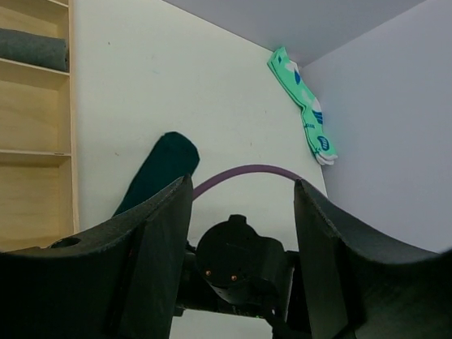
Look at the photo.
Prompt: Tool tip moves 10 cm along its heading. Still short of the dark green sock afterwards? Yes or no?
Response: yes

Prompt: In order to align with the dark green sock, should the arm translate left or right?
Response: left

